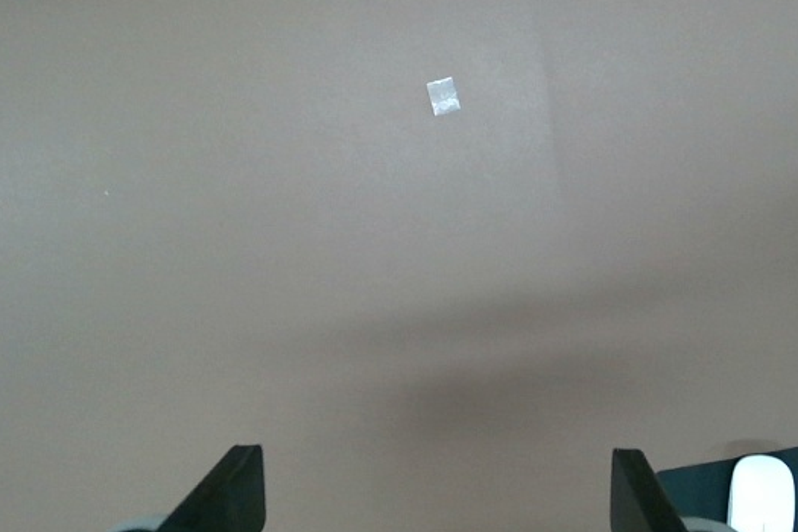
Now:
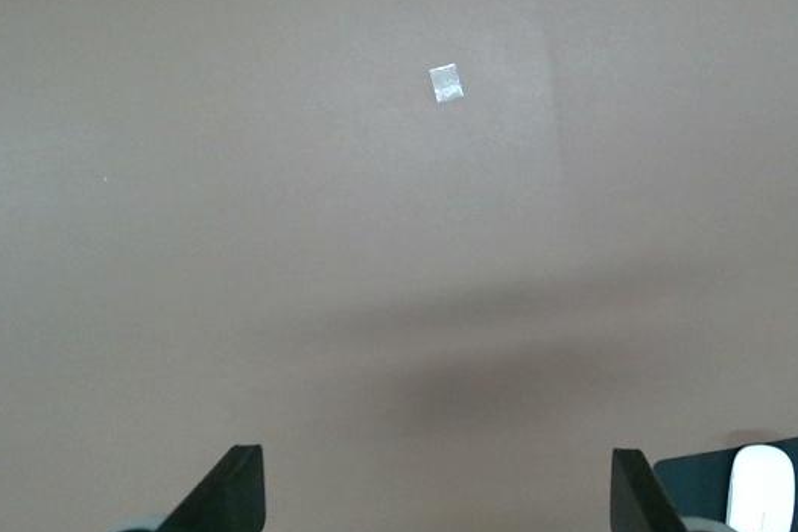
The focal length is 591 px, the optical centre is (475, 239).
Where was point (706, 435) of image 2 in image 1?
[704, 445]
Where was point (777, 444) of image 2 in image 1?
[776, 454]
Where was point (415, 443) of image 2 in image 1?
[414, 454]
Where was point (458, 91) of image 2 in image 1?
[455, 105]
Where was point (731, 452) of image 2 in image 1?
[731, 462]
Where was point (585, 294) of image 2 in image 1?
[583, 304]
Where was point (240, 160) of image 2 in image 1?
[240, 173]
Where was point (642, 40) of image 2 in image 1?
[636, 53]
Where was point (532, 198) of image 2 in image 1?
[529, 209]
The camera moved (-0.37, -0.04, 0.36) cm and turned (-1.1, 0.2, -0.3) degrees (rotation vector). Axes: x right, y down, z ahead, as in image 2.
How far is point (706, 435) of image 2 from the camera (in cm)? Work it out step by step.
Match in image 1: (704, 445)
Lens distortion: small
With the camera's turn undone = (704, 445) rotated by (1.1, -0.2, 0.3) degrees = (699, 433)
Shift in x = 699 − 706 = -7 px, too small to triangulate
Estimated depth ≈ 55.2 cm
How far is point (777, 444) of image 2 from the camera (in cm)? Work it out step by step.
Match in image 1: (776, 454)
Lens distortion: small
With the camera's turn undone = (776, 454) rotated by (1.1, -0.2, 0.3) degrees = (770, 442)
Shift in x = 770 − 777 = -7 px, too small to triangulate
Estimated depth ≈ 54.9 cm
